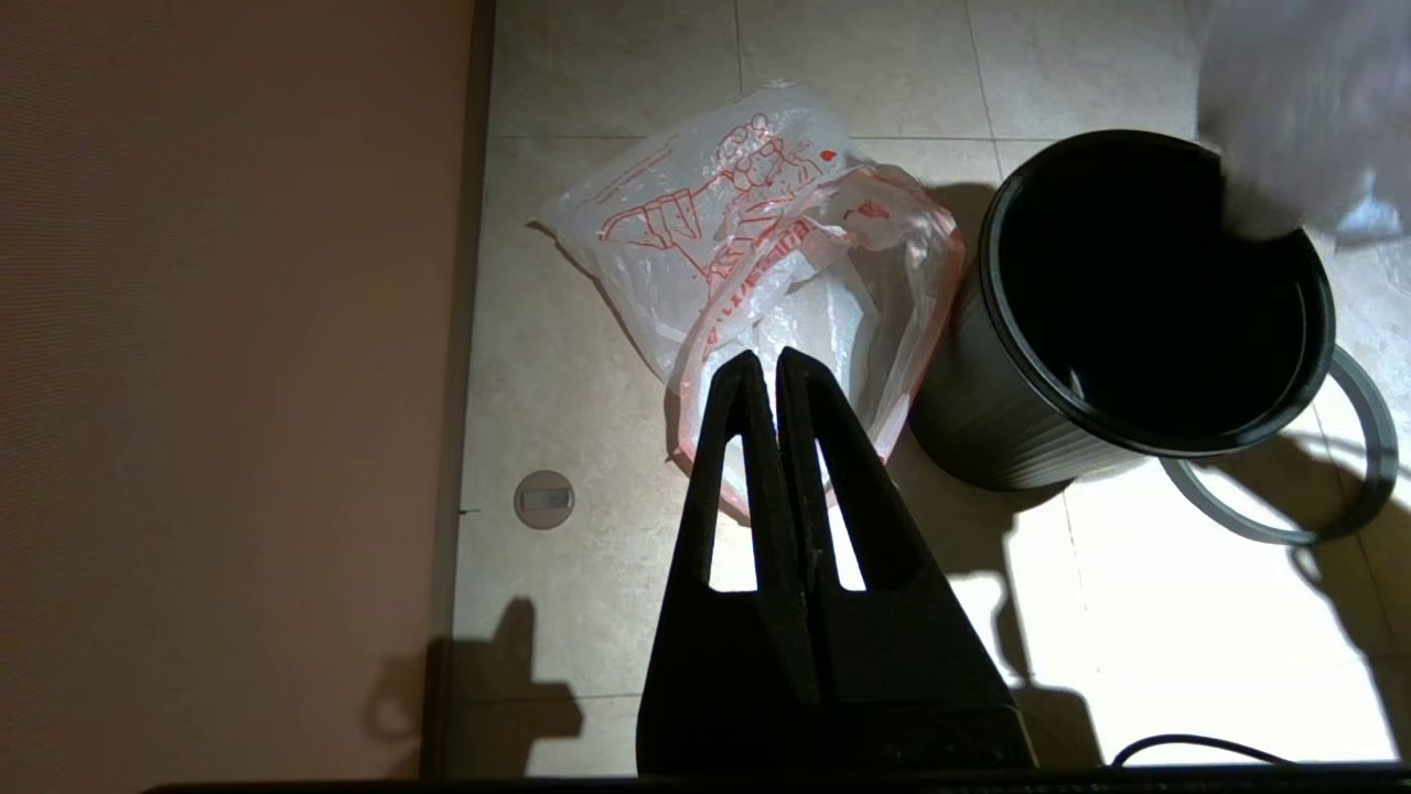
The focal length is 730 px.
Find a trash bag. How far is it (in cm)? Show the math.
Pixel: (762, 244)
Endpoints: (649, 365), (933, 201)
Size in pixels = √((933 − 649)² + (365 − 201)²) = 328 px
Actual size ≈ 32.9 cm
Depth = focal length × actual size ÷ size in pixels = 730 × 32.9 ÷ 328 = 73.2 cm
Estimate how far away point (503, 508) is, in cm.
74.3
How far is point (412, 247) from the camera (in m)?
0.636
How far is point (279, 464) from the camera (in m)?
0.407
